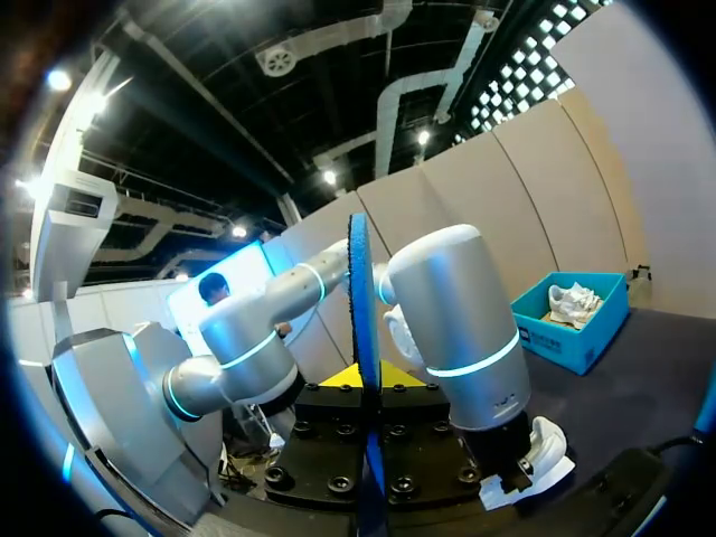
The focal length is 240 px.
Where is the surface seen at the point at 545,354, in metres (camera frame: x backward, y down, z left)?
(-0.545, 0.239, -0.518)

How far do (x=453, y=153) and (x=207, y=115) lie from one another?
3914 mm

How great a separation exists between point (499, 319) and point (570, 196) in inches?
86.02

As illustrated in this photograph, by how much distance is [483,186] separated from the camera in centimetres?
184.9

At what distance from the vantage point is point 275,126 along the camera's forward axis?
365.4 centimetres

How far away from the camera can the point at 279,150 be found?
14.354ft

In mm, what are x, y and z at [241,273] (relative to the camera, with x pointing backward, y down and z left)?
(-1652, -12, 1050)

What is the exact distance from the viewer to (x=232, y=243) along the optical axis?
19.027 feet

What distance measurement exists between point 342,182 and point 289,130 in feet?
7.79

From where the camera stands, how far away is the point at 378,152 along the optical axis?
537.4cm

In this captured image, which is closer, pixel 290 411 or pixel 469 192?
pixel 290 411

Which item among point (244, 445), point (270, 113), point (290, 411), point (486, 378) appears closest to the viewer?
point (486, 378)

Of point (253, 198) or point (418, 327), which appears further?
point (253, 198)

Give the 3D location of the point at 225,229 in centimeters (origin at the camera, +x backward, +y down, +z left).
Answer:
(-530.7, -120.6, 396.5)

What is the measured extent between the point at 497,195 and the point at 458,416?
2.12m

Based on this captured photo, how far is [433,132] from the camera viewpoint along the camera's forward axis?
5.18m

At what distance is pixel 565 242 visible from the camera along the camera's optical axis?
1623 mm

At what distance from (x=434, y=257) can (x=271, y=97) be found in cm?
447.4

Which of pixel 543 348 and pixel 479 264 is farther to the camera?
pixel 543 348

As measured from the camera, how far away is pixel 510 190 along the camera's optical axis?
5.844 feet

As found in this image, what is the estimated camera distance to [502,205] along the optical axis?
1831mm

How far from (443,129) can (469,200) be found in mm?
4558

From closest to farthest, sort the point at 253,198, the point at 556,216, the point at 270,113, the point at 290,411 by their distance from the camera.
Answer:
the point at 290,411 < the point at 556,216 < the point at 270,113 < the point at 253,198
